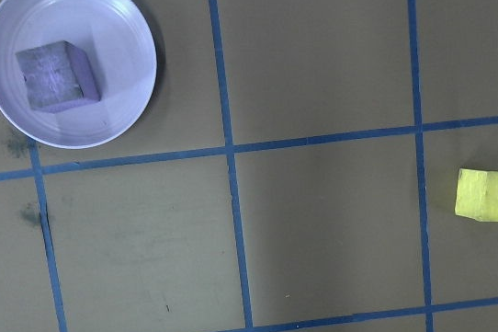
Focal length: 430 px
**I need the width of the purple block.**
2.9 in

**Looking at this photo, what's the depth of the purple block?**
18.0 in

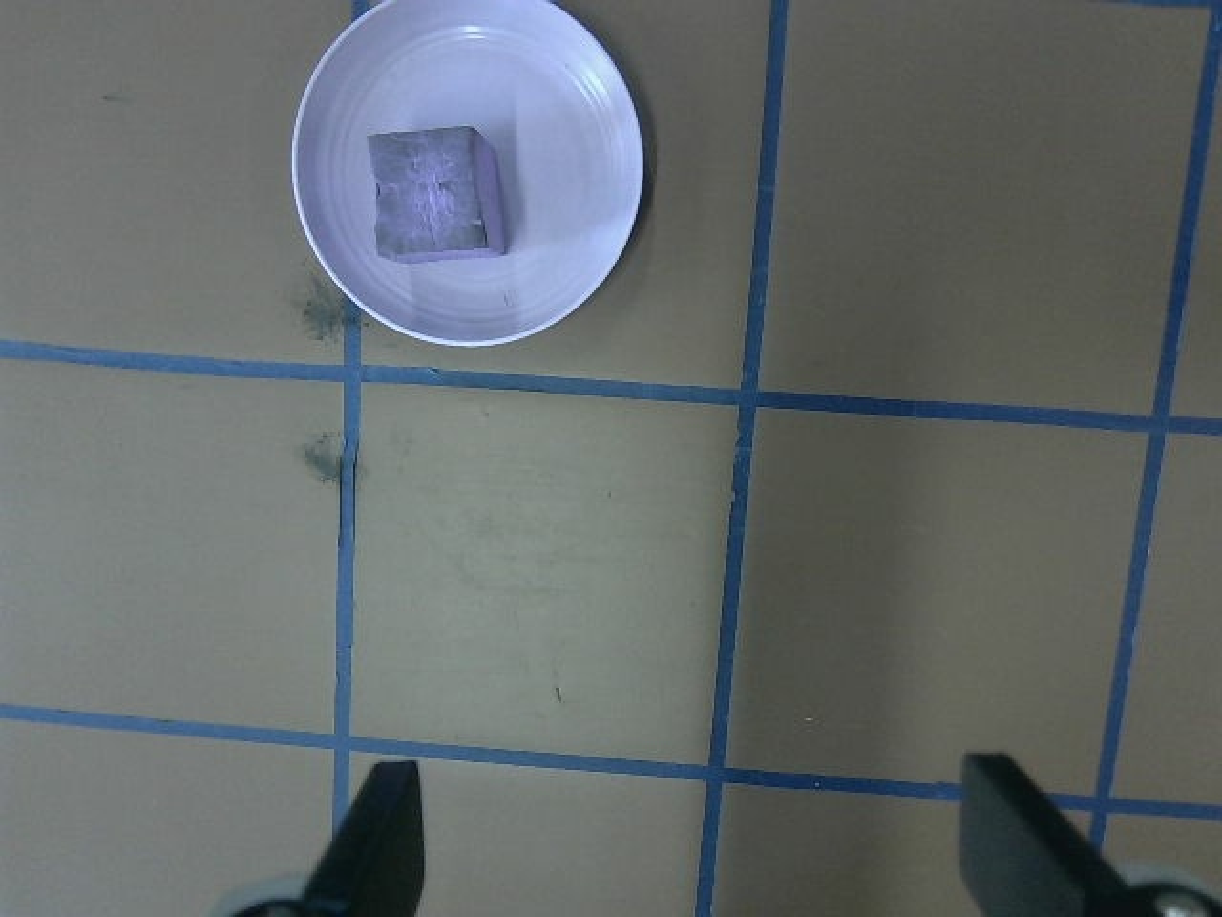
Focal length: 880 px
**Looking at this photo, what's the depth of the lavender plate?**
20.1 in

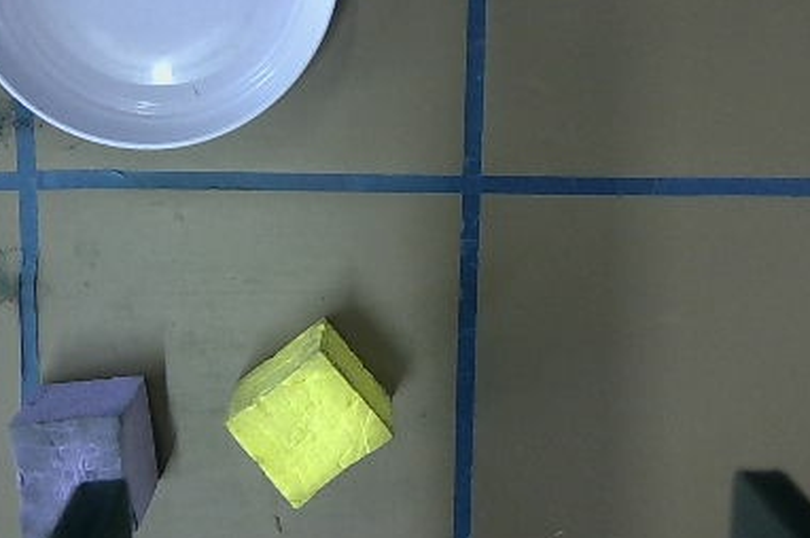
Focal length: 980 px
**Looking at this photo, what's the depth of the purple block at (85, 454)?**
19.2 in

